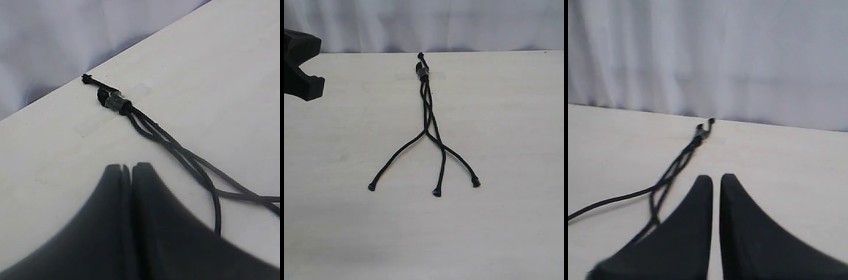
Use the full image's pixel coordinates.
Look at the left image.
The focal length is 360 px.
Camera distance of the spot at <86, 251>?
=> Approximately 2.7 in
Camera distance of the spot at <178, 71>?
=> Approximately 24.3 in
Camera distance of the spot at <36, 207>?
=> Approximately 18.5 in
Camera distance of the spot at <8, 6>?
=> Approximately 19.7 in
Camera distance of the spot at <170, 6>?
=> Approximately 27.8 in
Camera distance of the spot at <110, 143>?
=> Approximately 20.7 in
